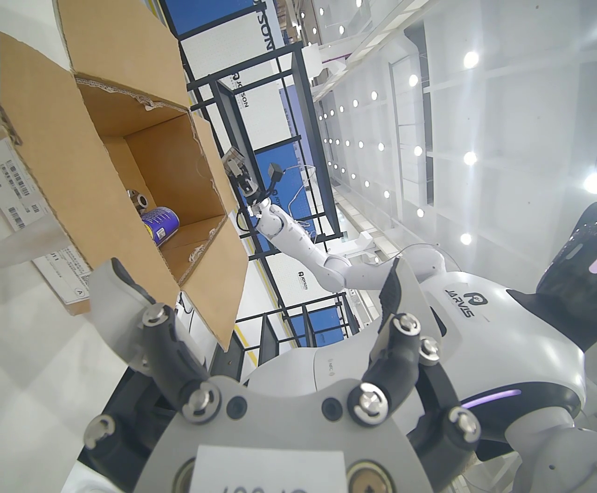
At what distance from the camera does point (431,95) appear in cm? 442.3 centimetres.
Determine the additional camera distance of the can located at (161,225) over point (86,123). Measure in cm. 23.5 centimetres.
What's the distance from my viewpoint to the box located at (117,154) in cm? 42.8 centimetres.
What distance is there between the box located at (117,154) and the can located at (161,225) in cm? 17.9 centimetres.
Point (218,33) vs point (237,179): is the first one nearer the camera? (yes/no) No.
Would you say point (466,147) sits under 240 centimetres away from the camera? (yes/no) No.
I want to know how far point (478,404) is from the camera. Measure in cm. 28.0 centimetres.
